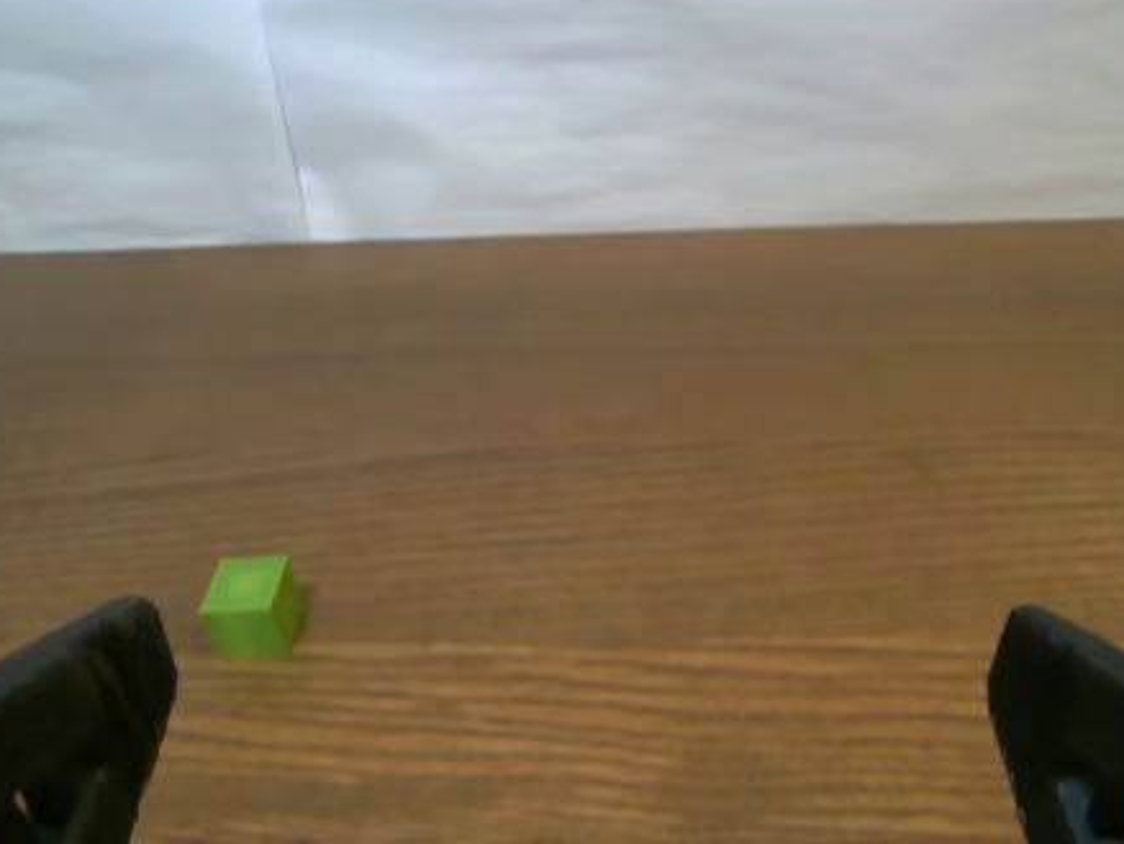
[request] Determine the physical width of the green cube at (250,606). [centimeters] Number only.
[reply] 3.6
